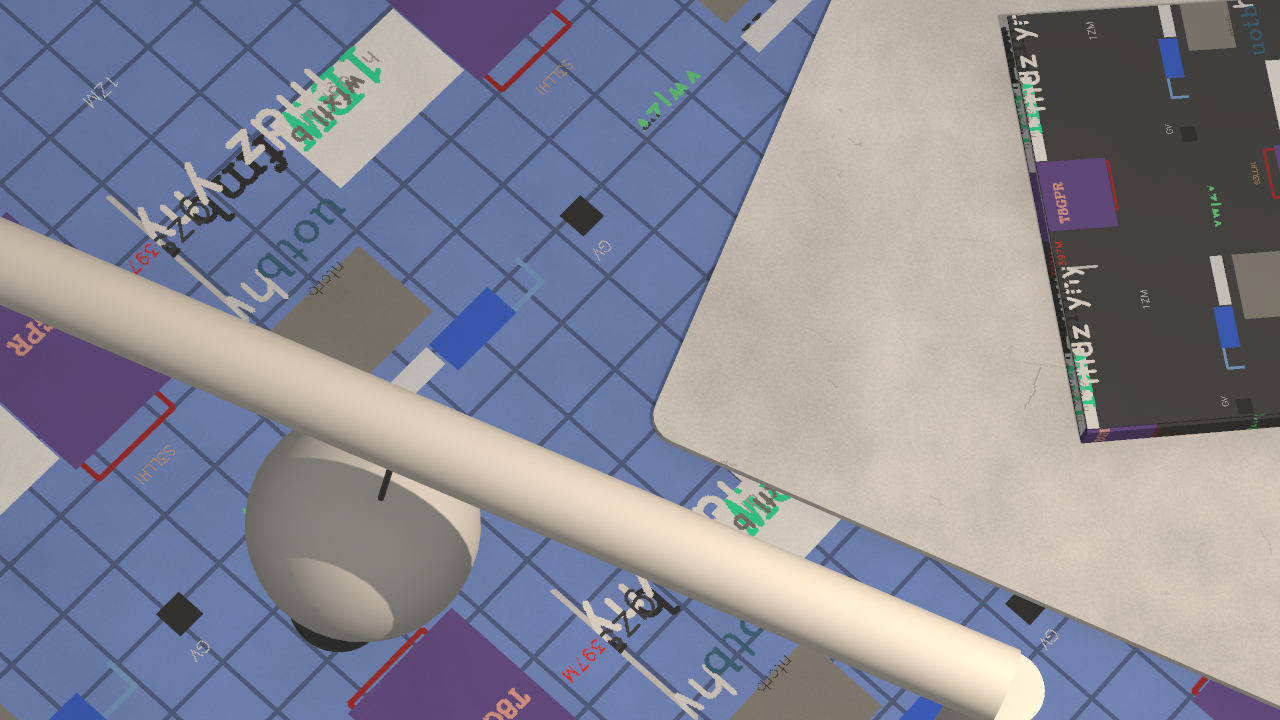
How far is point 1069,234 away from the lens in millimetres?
1519

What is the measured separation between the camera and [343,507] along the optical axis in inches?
46.66

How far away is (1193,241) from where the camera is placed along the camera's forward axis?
5.003 ft

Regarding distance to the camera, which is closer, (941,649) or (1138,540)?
(941,649)

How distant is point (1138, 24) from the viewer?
1.55m

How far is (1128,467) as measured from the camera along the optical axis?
1.50 m

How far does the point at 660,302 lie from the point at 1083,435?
0.13 metres

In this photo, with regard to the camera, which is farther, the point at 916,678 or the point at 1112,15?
the point at 1112,15

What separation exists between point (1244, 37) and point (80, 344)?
375mm

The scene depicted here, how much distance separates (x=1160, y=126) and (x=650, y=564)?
0.44 metres

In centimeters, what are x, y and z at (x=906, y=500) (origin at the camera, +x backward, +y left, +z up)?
(-148.7, -7.9, -4.2)

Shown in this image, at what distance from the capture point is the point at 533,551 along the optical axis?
4.805 feet

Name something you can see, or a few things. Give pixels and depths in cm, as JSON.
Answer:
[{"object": "bulb", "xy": [354, 545], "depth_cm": 118.5}]

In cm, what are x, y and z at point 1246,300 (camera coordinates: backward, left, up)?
(-152.0, -18.4, 1.8)

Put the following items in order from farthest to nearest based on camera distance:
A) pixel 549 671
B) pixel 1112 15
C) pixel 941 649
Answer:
1. pixel 1112 15
2. pixel 549 671
3. pixel 941 649

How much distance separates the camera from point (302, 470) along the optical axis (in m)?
1.19

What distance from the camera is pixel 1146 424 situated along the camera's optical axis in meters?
1.50

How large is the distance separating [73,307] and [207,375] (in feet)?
0.11
